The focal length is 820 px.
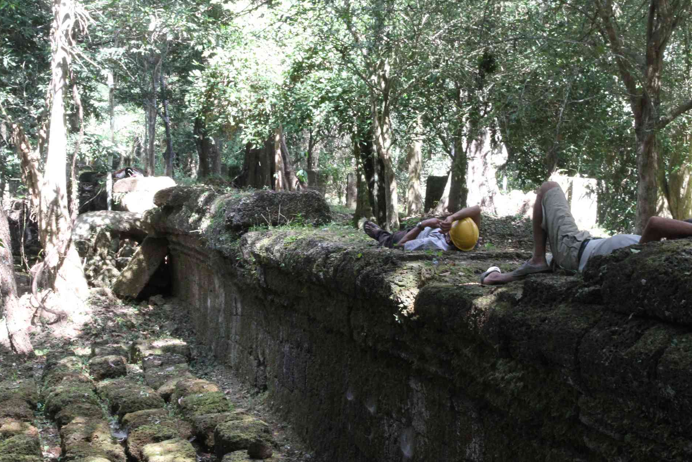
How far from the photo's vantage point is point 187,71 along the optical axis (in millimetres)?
20745

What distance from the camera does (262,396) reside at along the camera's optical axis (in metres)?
7.58

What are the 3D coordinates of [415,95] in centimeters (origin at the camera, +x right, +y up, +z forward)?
(103, 200, 1208)

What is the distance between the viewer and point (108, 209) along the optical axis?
15951 millimetres

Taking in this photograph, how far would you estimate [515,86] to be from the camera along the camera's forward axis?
9.36m

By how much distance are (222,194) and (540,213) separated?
593 centimetres

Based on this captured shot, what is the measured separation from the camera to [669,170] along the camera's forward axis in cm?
1107

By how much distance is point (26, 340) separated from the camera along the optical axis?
957 centimetres

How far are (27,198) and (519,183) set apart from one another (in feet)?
28.3

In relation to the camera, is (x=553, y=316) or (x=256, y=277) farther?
(x=256, y=277)

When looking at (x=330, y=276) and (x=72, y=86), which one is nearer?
(x=330, y=276)

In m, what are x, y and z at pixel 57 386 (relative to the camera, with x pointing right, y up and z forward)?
(-2.52, -1.36, 7.19)

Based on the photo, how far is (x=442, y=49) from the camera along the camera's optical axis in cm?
964

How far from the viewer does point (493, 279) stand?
14.1ft

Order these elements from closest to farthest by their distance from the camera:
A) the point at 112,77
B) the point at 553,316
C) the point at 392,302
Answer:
1. the point at 553,316
2. the point at 392,302
3. the point at 112,77

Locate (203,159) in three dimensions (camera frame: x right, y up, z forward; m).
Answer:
(-4.02, 2.03, 23.22)

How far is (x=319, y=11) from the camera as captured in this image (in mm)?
10269

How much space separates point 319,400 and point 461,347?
2364 millimetres

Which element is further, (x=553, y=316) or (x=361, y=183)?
(x=361, y=183)

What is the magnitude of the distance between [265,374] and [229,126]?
7967 millimetres

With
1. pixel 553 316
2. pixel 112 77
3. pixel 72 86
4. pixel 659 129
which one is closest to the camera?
pixel 553 316

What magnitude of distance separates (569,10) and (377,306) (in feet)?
17.2

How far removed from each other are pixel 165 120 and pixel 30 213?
373 inches
